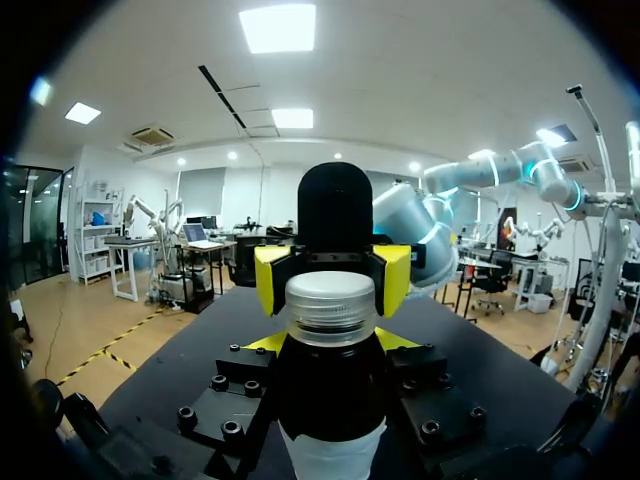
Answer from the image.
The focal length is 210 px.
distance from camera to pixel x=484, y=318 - 2.33 m
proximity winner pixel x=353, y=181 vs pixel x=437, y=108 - Pixel x=353, y=181
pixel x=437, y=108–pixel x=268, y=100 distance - 1.94 m
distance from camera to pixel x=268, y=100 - 1.90 m
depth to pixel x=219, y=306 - 0.50 m
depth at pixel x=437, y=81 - 1.34 m
